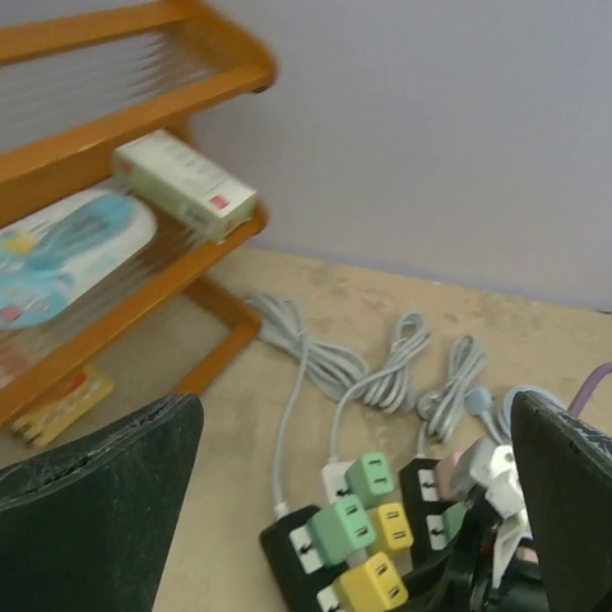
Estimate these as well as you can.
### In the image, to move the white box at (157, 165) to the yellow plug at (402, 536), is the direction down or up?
down

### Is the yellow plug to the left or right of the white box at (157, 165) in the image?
right

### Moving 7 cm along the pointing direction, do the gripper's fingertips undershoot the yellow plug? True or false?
true

